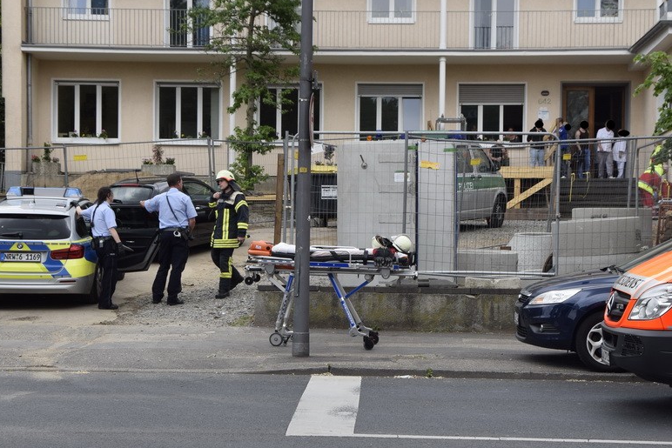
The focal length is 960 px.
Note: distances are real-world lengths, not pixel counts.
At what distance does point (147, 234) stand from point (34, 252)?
9.61ft

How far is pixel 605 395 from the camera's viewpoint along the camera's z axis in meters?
8.79

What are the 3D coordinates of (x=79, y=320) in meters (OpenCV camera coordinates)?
(-3.55, 1.34, 13.35)

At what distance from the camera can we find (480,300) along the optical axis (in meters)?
12.6

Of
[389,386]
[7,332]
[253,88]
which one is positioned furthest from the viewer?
[253,88]

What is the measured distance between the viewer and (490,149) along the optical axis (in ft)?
40.9

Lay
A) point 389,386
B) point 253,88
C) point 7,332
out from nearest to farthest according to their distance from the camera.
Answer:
1. point 389,386
2. point 7,332
3. point 253,88

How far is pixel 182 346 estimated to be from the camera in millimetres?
11166

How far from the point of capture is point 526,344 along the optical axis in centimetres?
1162

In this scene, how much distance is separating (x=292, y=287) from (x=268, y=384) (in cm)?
187

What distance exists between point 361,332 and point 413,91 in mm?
18244

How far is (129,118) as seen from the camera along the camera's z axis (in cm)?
2868

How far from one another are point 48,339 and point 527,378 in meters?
5.80

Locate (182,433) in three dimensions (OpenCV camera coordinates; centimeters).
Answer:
(-114, 156, 712)

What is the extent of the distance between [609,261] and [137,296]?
739 centimetres

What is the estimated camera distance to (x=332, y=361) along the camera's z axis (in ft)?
33.1

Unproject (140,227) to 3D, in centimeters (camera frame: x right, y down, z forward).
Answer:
(-336, 6, 1660)

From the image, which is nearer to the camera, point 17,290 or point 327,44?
point 17,290

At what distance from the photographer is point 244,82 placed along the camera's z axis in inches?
1072

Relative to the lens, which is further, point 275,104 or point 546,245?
point 275,104

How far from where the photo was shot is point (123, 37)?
28.1m

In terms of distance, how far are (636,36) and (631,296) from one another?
20.7 metres

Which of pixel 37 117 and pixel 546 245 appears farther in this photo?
pixel 37 117
